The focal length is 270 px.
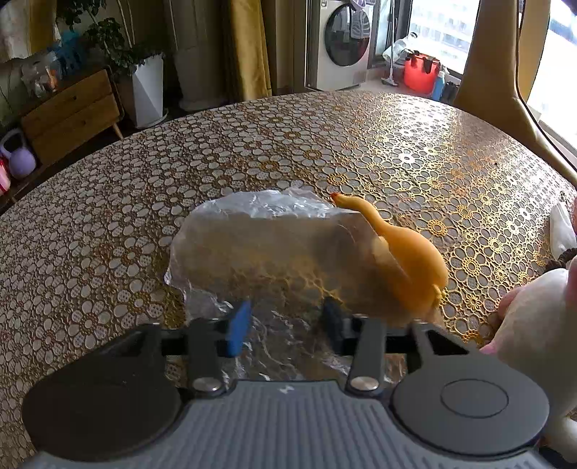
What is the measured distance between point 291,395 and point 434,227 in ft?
0.67

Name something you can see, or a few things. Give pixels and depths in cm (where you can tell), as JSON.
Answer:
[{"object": "clear plastic bag", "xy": [260, 249]}, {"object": "table", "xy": [360, 144], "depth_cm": 28.6}, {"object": "yellow rubber chicken", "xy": [404, 253], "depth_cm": 15.3}]

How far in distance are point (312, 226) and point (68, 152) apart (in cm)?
142.6

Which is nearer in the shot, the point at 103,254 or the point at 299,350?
the point at 299,350

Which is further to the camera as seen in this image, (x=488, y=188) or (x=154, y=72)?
(x=154, y=72)

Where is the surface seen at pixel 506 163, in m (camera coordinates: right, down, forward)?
(0.325, -0.111, 0.285)

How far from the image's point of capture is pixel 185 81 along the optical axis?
4.142 feet

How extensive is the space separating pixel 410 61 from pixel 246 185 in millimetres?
2256

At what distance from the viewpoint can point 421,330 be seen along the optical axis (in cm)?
7.7

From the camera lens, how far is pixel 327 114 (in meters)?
0.33

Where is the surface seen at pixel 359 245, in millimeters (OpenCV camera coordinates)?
(46, 4, 163)

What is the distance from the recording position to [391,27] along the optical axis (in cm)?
166.1

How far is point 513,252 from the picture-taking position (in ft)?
0.62

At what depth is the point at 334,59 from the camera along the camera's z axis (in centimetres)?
141.3

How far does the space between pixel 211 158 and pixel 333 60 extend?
62.38 inches

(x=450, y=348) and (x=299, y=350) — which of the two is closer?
(x=450, y=348)

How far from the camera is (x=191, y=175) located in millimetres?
254

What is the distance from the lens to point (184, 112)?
4.522 ft
